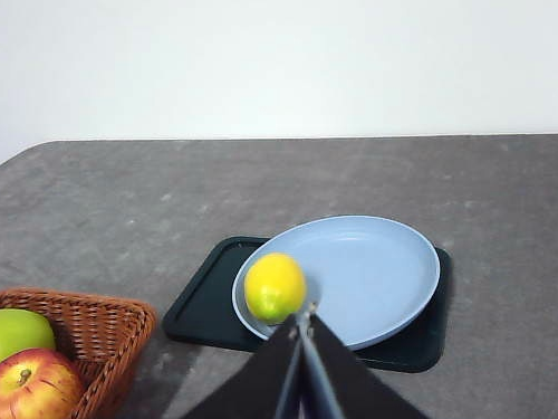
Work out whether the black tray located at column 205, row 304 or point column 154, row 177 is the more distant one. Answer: Point column 154, row 177 is further.
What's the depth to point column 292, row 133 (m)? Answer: Its depth is about 0.843 meters.
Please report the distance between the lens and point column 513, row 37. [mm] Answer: 660 millimeters or so.
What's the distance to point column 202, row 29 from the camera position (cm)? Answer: Close to 79.9 centimeters.
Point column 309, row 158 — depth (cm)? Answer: I'd estimate 76.9 centimeters.
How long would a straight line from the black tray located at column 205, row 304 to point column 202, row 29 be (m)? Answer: About 0.474 meters.
